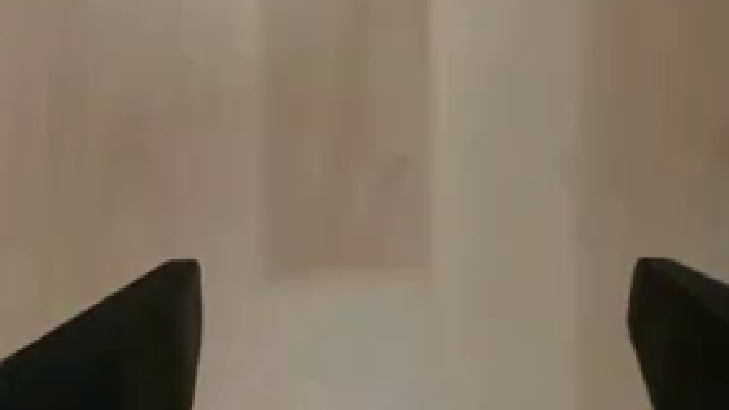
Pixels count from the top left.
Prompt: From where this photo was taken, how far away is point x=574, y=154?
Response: 24.9 cm

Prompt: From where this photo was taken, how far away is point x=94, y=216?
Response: 21.6 cm

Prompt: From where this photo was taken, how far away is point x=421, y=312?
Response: 24.4 cm

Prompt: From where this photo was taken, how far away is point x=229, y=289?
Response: 22.8 cm

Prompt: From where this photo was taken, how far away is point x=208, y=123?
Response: 22.0 cm

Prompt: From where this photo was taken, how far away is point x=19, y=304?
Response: 21.5 cm

